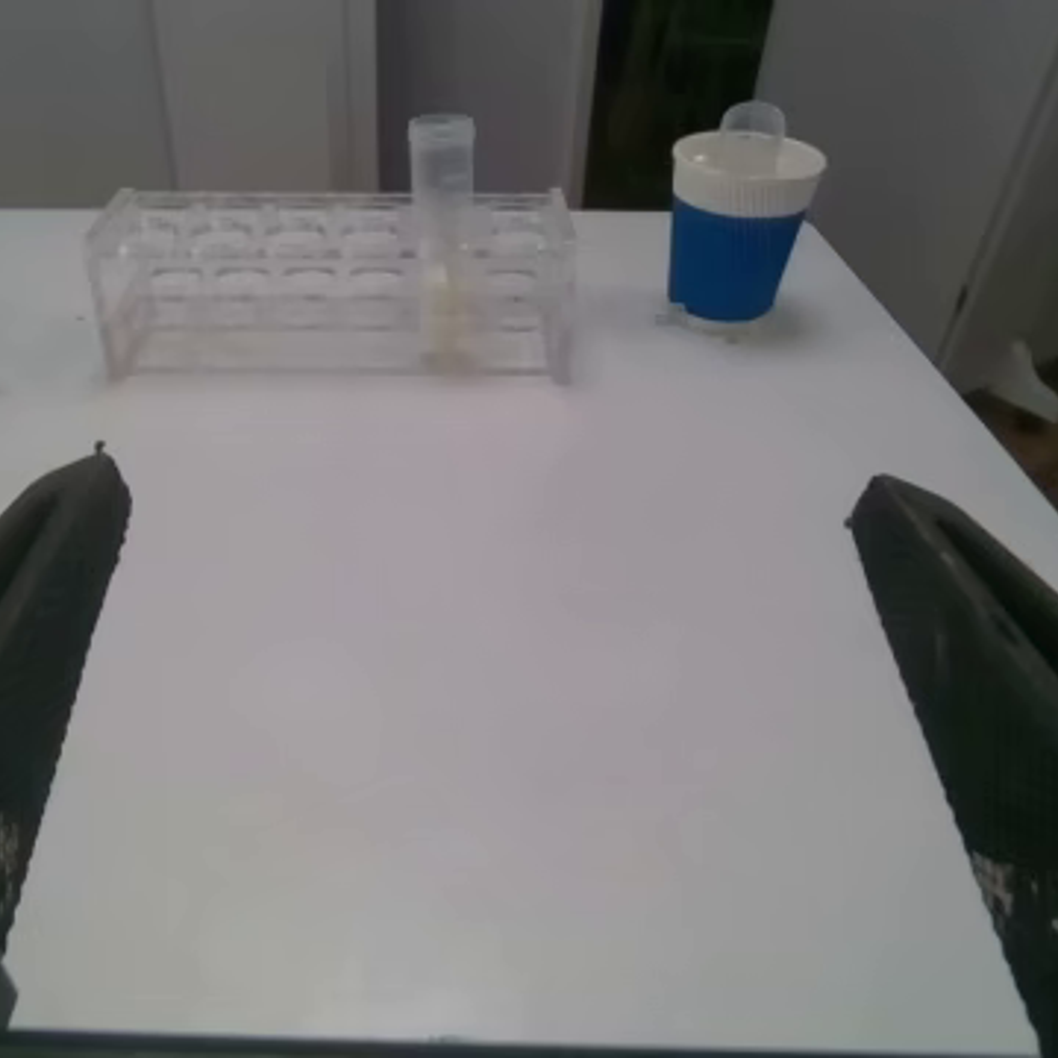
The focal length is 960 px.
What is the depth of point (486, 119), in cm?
123.6
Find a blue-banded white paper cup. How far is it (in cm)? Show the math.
Pixel: (747, 174)
Endpoints: (741, 323), (750, 132)
Span in the image = √((750 − 741)² + (323 − 132)²) = 191 px
Real span ≈ 9.8 cm
Distance from the camera = focal length × real span ÷ span in the image = 960 × 9.8 ÷ 191 = 49.3 cm
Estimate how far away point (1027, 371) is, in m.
1.693
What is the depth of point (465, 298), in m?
0.471
